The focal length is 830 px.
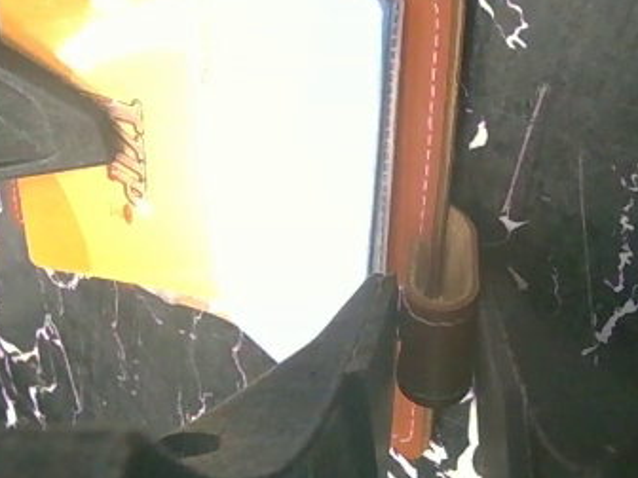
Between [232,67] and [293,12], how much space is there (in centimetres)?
2.3

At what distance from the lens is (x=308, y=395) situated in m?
0.089

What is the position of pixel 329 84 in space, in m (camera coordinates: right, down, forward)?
(0.002, -0.027, 0.145)

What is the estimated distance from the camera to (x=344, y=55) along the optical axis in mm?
140

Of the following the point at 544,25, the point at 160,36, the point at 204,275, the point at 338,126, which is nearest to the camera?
the point at 544,25

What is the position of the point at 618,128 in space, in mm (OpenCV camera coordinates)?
(45, -17, 119)

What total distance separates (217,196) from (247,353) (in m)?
0.059

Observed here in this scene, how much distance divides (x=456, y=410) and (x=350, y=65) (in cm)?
7.6

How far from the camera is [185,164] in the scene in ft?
0.615

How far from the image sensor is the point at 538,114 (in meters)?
0.129

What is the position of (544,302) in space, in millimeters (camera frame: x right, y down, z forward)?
(40, 11, 143)

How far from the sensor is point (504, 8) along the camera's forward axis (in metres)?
0.126

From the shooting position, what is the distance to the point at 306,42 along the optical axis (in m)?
0.146

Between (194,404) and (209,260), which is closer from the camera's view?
(209,260)

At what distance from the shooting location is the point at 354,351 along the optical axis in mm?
105

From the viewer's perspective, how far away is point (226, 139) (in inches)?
6.85

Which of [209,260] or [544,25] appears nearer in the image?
[544,25]

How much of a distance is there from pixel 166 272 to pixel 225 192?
38 millimetres

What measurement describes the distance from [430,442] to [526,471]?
4.04 inches

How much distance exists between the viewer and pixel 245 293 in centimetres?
19.1

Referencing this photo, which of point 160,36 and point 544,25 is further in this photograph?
point 160,36

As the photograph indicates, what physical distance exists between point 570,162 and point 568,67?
0.016 metres

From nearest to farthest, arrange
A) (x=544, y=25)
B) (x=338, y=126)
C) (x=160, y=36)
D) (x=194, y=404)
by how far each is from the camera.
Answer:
(x=544, y=25)
(x=338, y=126)
(x=160, y=36)
(x=194, y=404)
